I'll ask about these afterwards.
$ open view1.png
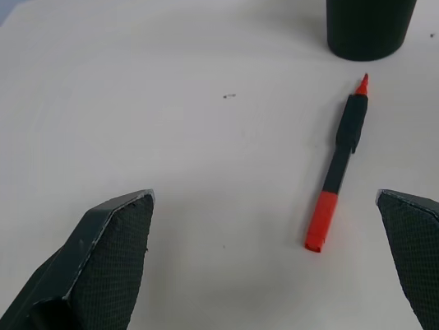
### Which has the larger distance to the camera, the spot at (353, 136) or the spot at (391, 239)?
spot at (353, 136)

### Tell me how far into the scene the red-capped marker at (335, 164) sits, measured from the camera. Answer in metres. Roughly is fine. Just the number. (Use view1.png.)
0.19

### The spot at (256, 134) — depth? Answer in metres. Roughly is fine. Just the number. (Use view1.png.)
0.23

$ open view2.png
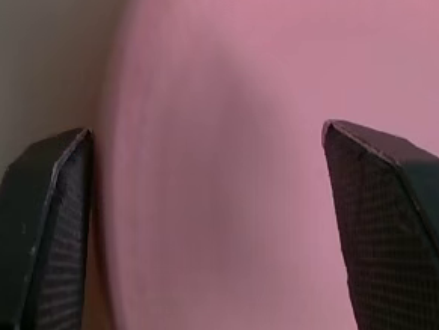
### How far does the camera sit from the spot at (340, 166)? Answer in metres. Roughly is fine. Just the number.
0.10

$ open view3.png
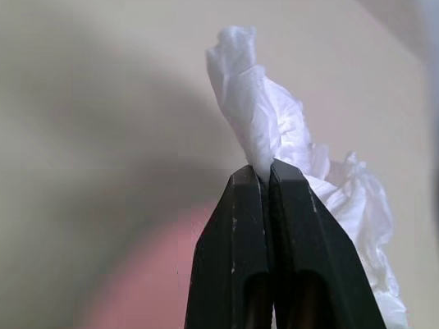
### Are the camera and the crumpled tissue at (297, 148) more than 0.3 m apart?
no

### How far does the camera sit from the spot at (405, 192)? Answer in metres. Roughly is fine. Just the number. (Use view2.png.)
0.08

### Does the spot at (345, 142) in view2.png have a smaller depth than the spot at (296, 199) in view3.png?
no

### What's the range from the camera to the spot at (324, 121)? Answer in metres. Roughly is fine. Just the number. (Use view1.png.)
0.22

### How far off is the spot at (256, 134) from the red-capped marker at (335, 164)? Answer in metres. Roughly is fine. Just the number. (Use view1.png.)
0.06

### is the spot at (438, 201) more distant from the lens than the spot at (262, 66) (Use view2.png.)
no

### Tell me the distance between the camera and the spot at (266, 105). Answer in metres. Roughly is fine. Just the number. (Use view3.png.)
0.08

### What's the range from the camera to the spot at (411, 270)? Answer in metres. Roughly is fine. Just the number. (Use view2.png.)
0.08

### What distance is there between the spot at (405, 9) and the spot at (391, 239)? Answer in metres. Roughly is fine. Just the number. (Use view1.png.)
0.20

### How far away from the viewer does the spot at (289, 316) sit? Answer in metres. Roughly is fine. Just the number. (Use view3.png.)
0.06

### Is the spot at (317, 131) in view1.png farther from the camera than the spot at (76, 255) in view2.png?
yes

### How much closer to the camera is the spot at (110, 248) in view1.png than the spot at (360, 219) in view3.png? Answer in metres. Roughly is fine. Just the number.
0.05

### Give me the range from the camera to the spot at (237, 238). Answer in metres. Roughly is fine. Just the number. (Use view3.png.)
0.06

